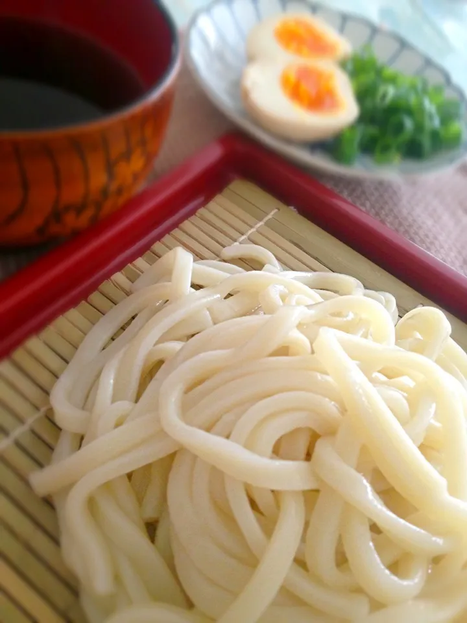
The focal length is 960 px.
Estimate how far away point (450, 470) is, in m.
0.296
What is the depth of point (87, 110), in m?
0.337
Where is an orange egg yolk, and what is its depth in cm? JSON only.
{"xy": [304, 39], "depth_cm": 45.1}
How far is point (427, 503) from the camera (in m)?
0.284
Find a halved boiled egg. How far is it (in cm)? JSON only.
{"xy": [299, 98], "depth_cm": 42.1}
